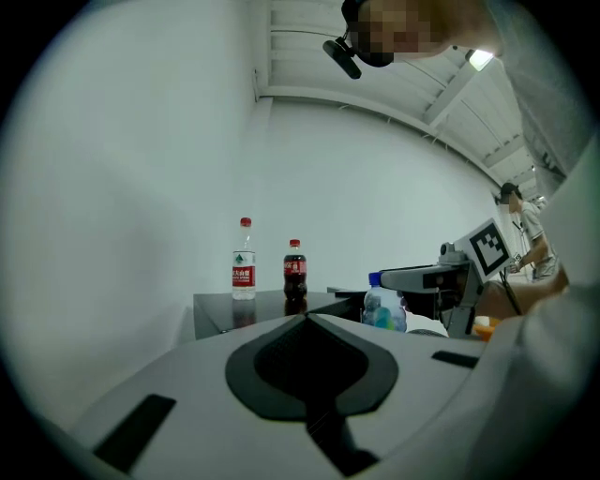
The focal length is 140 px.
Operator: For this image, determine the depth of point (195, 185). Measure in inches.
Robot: 17.0
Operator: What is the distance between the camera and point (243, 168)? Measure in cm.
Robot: 81.6
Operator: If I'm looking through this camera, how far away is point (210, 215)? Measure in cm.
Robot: 55.4
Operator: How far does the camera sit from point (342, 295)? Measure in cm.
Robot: 38.0
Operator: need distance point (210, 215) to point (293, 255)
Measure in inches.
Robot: 17.8
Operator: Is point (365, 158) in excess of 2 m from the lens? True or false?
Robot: False
